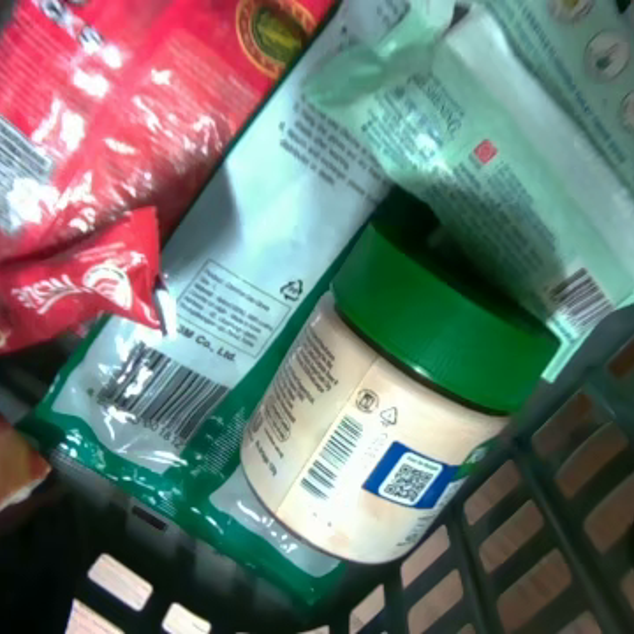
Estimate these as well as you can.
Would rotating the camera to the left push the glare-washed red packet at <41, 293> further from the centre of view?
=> no
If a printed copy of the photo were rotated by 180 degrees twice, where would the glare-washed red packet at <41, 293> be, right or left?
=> left
